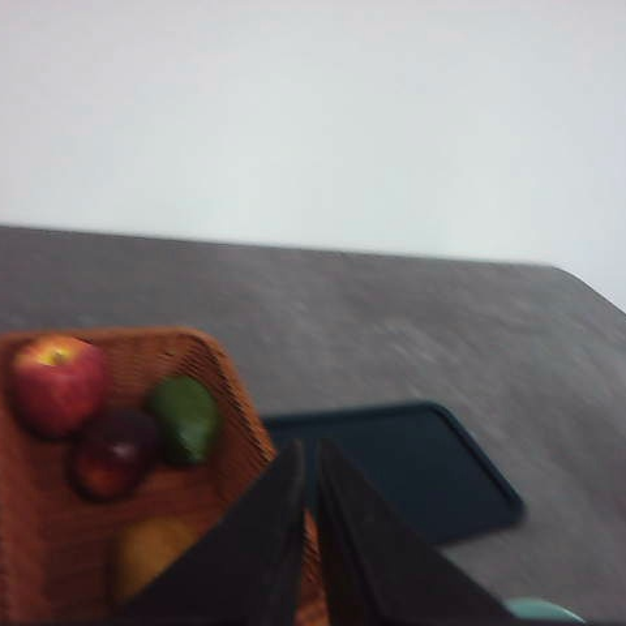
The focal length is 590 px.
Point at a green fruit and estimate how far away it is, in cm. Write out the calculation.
Position in the image: (184, 407)
Edges: (172, 379), (200, 461)
Apparent span = √((200 - 172)² + (461 - 379)²) = 87 px
Real span ≈ 7.2 cm
Distance from the camera = focal length · real span / apparent span = 590 · 7.2 / 87 = 48.8 cm
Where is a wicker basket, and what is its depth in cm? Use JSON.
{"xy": [44, 537], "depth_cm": 39.6}
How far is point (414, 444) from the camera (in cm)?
61.0
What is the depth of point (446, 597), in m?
0.070
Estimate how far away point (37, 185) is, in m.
0.714
